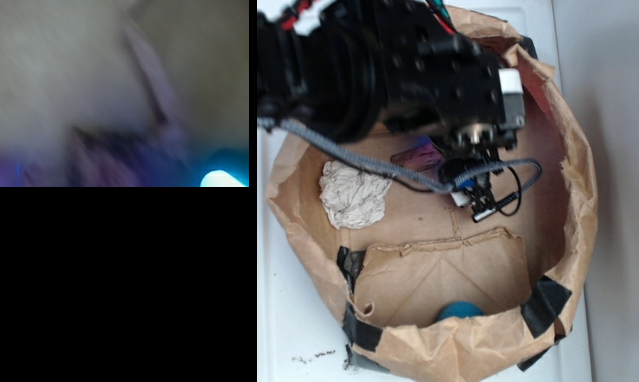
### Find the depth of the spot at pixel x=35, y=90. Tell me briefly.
7.6cm or so.

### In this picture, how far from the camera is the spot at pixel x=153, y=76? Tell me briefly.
Roughly 8.1cm from the viewpoint.

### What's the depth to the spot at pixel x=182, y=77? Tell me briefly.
I'd estimate 8.1cm.

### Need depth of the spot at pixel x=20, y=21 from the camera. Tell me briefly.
Around 7.5cm.

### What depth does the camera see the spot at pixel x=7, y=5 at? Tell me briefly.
I'd say 7.4cm.

